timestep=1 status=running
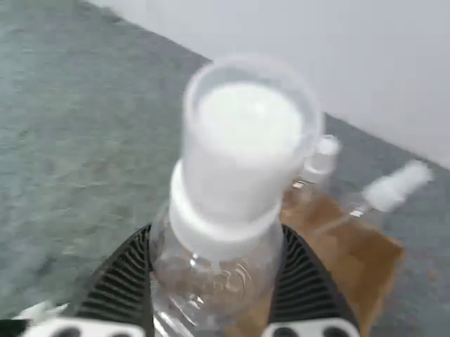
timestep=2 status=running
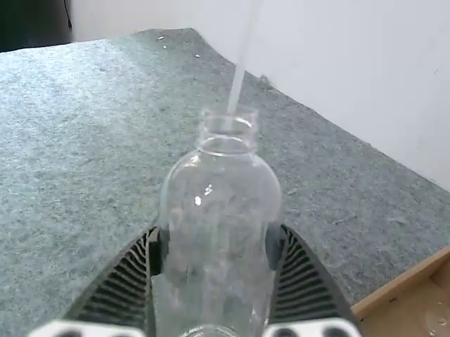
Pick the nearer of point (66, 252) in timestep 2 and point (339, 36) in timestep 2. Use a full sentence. Of point (66, 252) in timestep 2 and point (339, 36) in timestep 2, the lower depth value goes to point (66, 252) in timestep 2.
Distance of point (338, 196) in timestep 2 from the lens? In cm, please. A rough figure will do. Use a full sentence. Looking through the camera, point (338, 196) in timestep 2 is about 34 cm away.
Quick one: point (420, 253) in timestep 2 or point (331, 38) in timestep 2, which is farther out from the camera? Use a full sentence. Comparing how far point (331, 38) in timestep 2 and point (420, 253) in timestep 2 are from the camera, the farther is point (331, 38) in timestep 2.
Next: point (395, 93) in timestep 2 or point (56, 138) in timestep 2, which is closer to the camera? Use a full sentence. Measured from the camera, the closer of point (395, 93) in timestep 2 and point (56, 138) in timestep 2 is point (56, 138) in timestep 2.
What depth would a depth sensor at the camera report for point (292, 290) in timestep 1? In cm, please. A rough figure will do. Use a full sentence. From the look of it, point (292, 290) in timestep 1 is 9 cm from the camera.
